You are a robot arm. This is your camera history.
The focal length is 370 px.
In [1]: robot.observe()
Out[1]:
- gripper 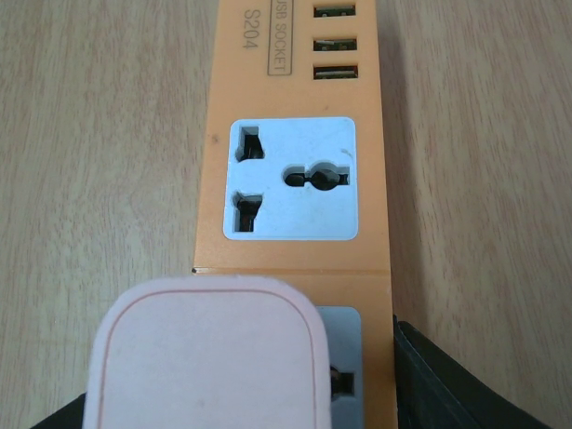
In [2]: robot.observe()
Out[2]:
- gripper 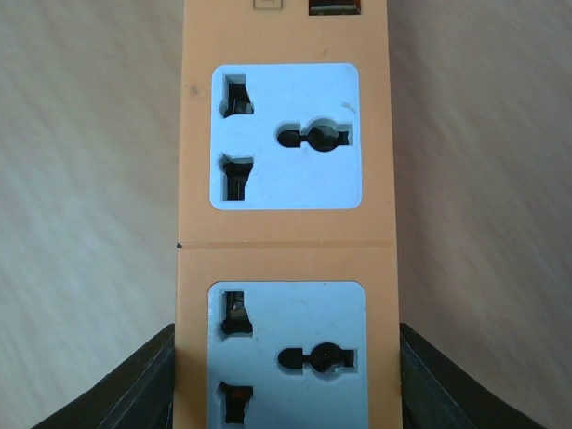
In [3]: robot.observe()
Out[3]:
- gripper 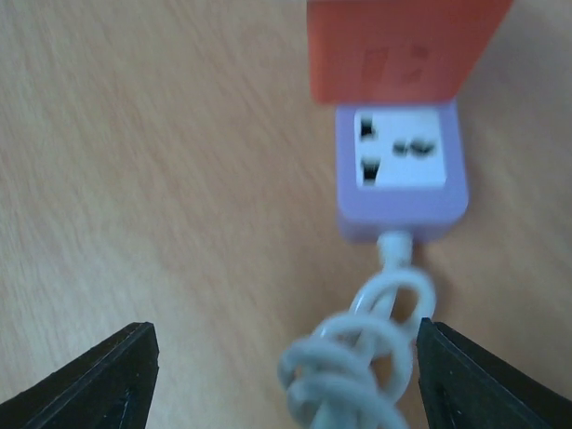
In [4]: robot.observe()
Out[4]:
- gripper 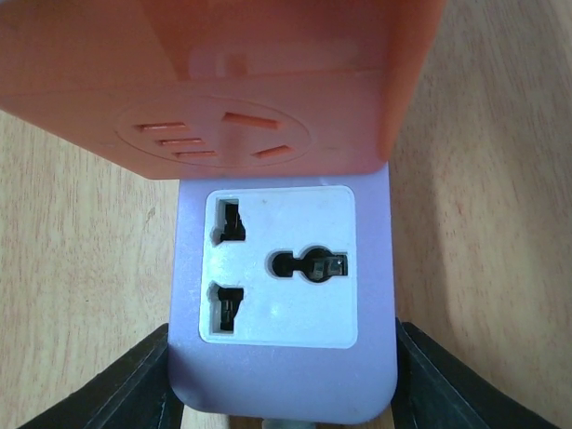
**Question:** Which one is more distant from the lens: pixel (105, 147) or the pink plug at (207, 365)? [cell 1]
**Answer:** Pixel (105, 147).

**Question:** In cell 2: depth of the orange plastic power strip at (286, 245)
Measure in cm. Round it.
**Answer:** 8 cm.

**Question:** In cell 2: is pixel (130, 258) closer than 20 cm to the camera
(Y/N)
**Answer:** Y.

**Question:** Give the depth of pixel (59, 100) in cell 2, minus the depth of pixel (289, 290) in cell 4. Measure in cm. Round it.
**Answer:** 4 cm.

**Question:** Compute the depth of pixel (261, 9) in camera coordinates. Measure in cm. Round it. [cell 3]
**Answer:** 22 cm.

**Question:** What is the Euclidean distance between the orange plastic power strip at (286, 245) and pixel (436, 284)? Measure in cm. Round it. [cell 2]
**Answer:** 6 cm.

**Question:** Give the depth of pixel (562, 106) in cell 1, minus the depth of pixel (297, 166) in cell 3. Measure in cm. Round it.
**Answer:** -5 cm.

